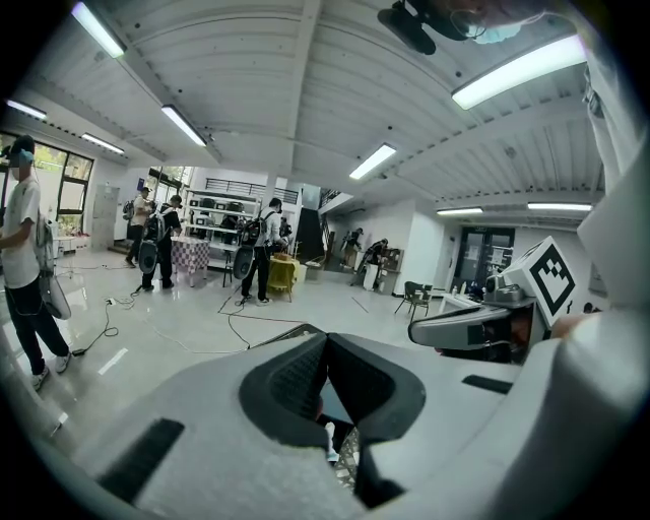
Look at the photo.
Question: What's the z-distance of the spot at (248,230) from the camera?
(A) 1.96 m
(B) 2.82 m
Answer: (A)

Question: Looking at this photo, what's the depth of the spot at (236,287)?
(A) 2.56 m
(B) 4.47 m
Answer: (A)

Question: Depth comparison between the spot at (429,143) and the spot at (185,247): which is farther?
(A) the spot at (429,143)
(B) the spot at (185,247)
Answer: (B)

Question: Can you estimate how far the spot at (364,324) is from the spot at (236,287)?
(A) 1.09 m
(B) 2.31 m
Answer: (B)

Question: Depth of the spot at (364,324) from the viewer?
(A) 2.22 m
(B) 3.23 m
Answer: (A)

